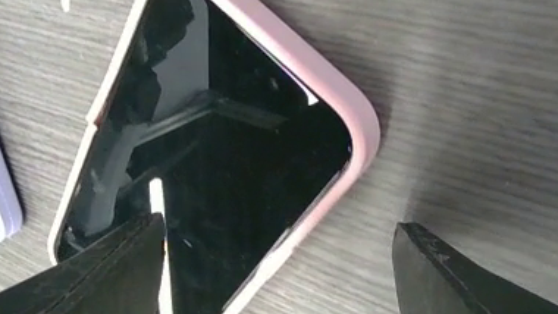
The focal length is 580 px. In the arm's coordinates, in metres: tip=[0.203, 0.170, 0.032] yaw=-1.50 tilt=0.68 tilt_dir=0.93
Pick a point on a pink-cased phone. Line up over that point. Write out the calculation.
Pink-cased phone: at (213, 166)
Going straight down, the gripper lands at: (293, 218)
Error right in the image ≈ -0.026 m
Error up in the image ≈ 0.009 m
Image right, in the arm's axes = (cos(yaw), sin(yaw)) = (cos(-1.50), sin(-1.50)) = (0.071, -0.997)
Image up, in the arm's axes = (-sin(yaw), cos(yaw)) = (0.997, 0.071)
Move = error right × image right + error up × image up = -0.026 × (0.071, -0.997) + 0.009 × (0.997, 0.071) = (0.007, 0.027) m
Goal = tip + move = (0.203, 0.170) + (0.007, 0.027) = (0.210, 0.197) m
Length of the move = √(0.007² + 0.027²) = 0.028 m
Lined up already (within 0.02 m)? 0.028 ≥ 0.02, so no
